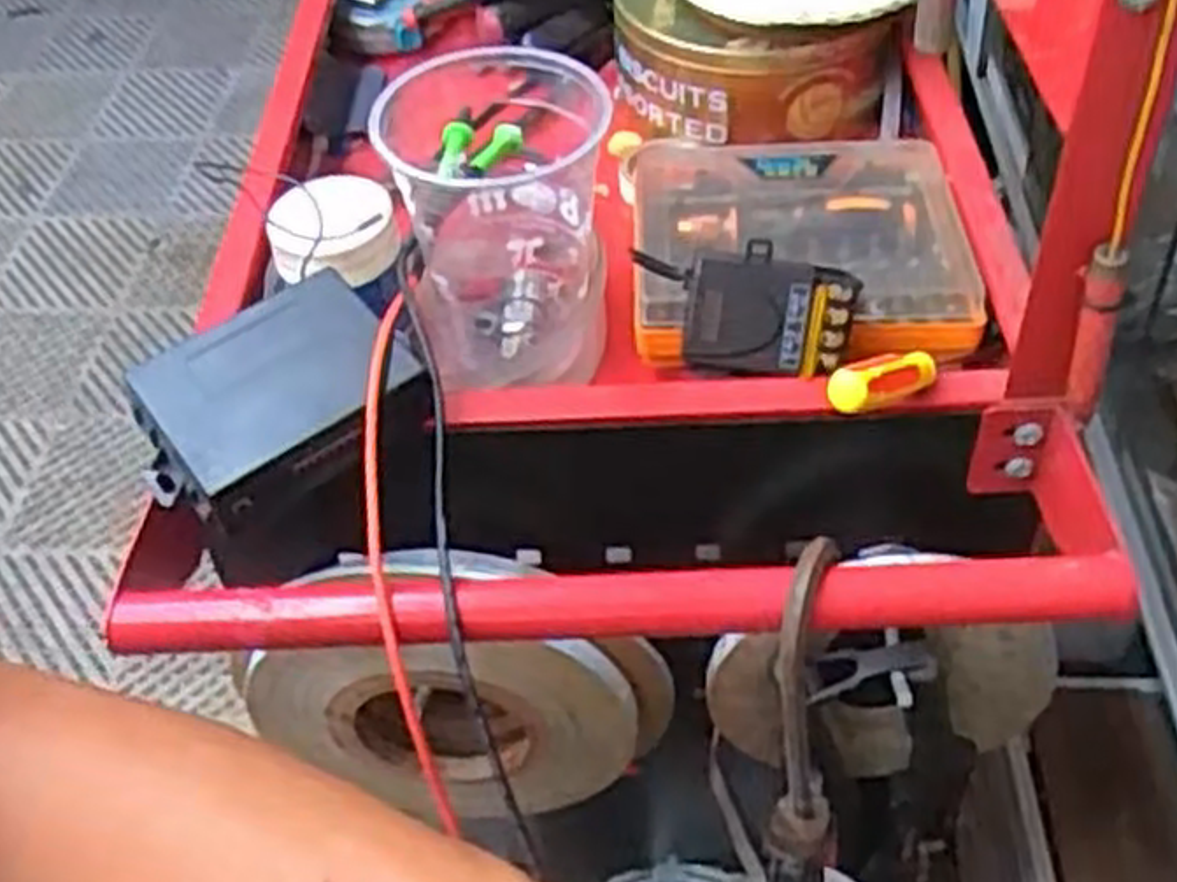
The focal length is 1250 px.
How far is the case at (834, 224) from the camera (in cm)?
56.2
